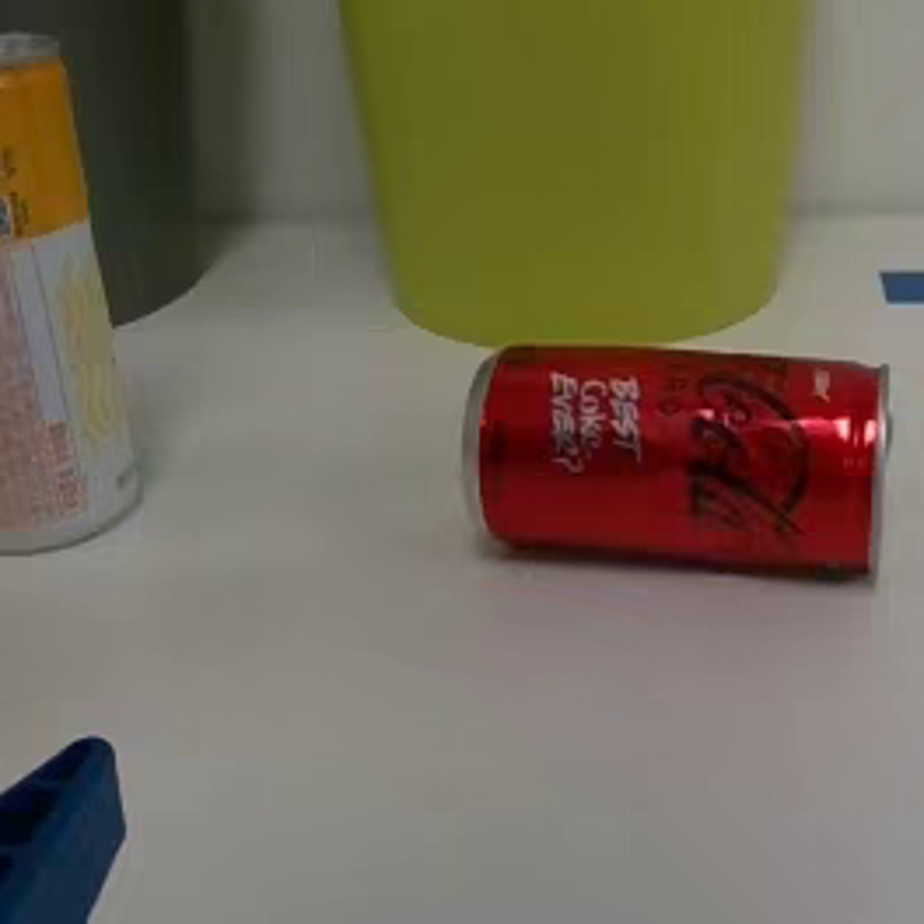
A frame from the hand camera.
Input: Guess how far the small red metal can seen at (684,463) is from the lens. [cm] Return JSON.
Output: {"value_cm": 33.4}
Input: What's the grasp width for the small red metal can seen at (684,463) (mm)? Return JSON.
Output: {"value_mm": 55}
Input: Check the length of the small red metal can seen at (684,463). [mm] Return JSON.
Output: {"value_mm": 99}
